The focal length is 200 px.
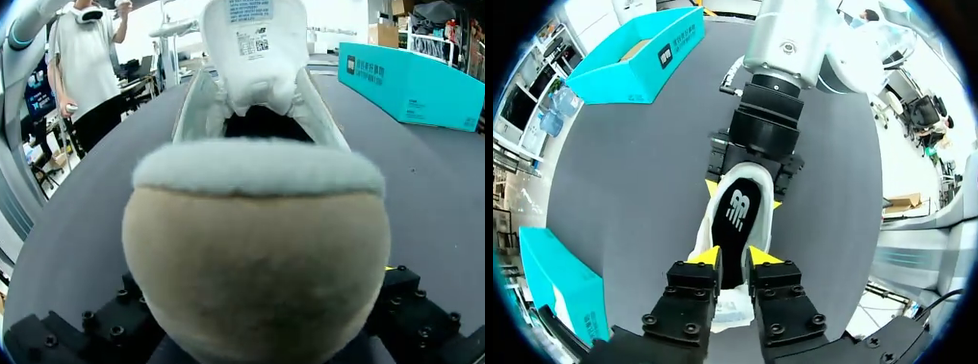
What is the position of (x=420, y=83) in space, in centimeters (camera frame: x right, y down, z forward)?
(30.6, -18.1, 21.9)

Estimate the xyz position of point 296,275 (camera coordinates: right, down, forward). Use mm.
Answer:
(11, 20, 39)

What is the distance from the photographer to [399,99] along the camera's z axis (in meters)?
0.263

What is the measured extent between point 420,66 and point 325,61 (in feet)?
3.787

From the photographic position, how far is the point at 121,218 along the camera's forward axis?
0.189 meters

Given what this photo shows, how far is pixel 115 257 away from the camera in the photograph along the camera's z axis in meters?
0.149

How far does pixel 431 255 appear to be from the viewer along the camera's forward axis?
98 mm

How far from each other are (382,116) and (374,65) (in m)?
0.141

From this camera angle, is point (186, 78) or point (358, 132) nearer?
point (358, 132)

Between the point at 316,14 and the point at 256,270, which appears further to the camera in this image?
the point at 316,14

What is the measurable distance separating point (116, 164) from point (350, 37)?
4289 mm

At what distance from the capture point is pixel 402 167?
186 mm

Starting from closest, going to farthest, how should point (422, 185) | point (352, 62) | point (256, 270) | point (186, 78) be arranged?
point (256, 270) → point (422, 185) → point (352, 62) → point (186, 78)

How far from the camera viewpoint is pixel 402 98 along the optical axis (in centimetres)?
25.5

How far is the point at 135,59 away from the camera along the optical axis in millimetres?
2991

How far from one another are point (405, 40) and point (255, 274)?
4714 millimetres

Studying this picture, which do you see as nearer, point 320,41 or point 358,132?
point 358,132

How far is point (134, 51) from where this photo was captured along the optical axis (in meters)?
2.886

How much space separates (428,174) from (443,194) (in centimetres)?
3.8

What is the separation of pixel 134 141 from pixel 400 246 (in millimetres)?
425

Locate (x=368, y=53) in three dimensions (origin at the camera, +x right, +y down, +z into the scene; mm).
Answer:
(277, -305, 331)

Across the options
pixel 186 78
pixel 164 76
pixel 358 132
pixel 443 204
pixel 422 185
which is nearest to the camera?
pixel 443 204

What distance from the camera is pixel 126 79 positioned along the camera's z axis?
3.191 m
